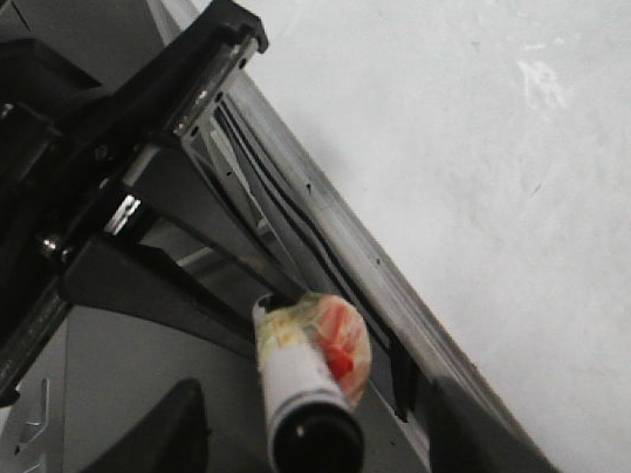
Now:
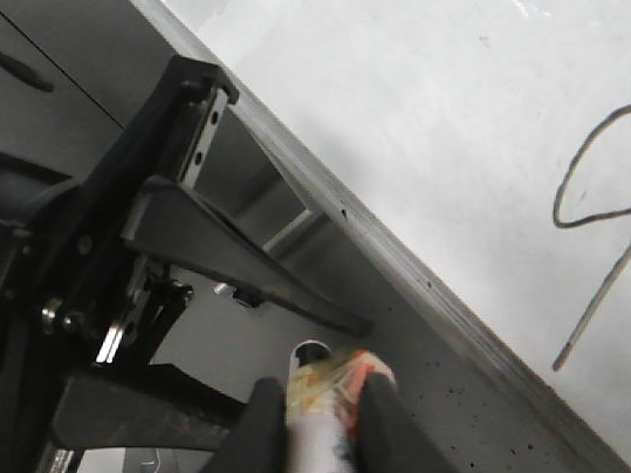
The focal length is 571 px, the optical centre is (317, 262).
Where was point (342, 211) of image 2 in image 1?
[307, 185]
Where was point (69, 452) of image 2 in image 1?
moved
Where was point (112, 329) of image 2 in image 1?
moved
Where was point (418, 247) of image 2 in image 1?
[375, 226]
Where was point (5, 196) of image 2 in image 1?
moved
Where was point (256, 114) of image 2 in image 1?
[240, 87]
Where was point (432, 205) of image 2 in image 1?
[397, 187]
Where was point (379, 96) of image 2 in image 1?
[368, 82]
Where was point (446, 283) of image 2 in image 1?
[395, 262]
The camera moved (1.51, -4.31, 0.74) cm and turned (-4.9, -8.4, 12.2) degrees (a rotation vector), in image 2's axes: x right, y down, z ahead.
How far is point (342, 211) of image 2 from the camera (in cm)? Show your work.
Same point in image 1: (307, 185)
Lens distortion: small
With the camera's turn undone = (307, 185) rotated by (4.9, 8.4, -12.2) degrees = (369, 129)
Disparity in y = 129 - 211 = -82 px
Pixels from centre = 129 - 262 = -133 px
Depth = (focal length * move down - pixels from centre * move ahead) / disparity = (571 * (-4.31) - (-133) * 0.74) / (-82) = (-2461.01 - (-98.42)) / (-82) = -2362.59 / (-82) = 28.8 cm
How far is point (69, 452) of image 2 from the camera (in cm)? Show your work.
Same point in image 1: it moved, so can't triangulate
Depth: about 16.3 cm
